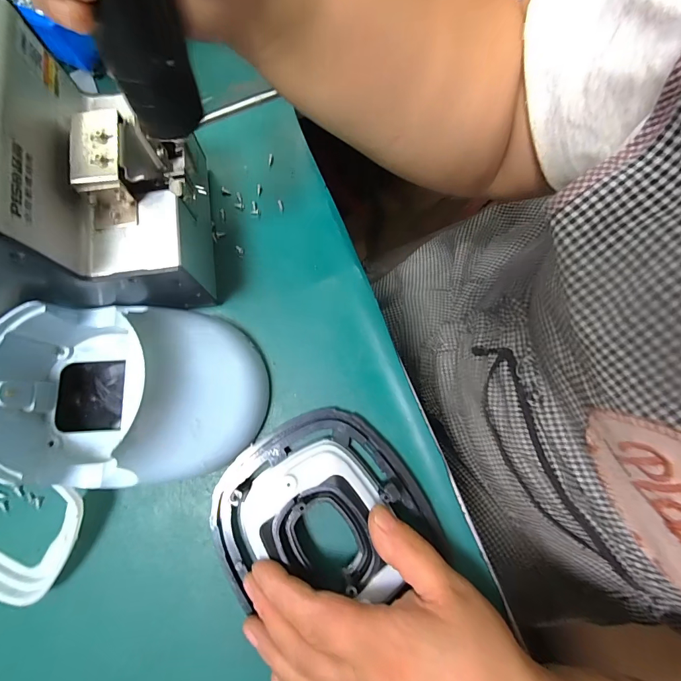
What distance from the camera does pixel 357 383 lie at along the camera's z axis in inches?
10.96

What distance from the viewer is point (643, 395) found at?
19.3 cm

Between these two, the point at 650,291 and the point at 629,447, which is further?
the point at 629,447

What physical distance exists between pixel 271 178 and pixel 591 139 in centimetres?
21.6

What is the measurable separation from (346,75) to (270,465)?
0.761 ft

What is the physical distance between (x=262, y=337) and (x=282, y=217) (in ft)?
0.325

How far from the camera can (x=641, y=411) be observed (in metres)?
0.196

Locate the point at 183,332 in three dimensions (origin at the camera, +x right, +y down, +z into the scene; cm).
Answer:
(-10.1, -0.5, 23.4)

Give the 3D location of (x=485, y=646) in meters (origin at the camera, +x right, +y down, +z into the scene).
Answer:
(0.070, 0.152, 0.201)

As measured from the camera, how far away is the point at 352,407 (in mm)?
274

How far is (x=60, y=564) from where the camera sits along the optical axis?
0.772ft

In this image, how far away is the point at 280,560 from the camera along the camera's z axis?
0.232m

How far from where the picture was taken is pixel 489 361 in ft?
1.143

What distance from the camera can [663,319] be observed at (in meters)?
0.179

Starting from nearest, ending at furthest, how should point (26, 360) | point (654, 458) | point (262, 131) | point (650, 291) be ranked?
1. point (650, 291)
2. point (654, 458)
3. point (26, 360)
4. point (262, 131)

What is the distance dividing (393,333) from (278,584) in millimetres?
346

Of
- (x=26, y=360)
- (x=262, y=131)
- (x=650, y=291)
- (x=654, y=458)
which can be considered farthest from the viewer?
(x=262, y=131)

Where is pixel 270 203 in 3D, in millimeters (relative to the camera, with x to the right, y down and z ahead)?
(-59, -113, 303)

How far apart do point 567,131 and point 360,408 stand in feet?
0.688

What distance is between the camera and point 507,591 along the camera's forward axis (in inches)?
16.37

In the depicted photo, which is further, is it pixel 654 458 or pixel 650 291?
pixel 654 458

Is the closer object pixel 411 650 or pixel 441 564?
pixel 411 650
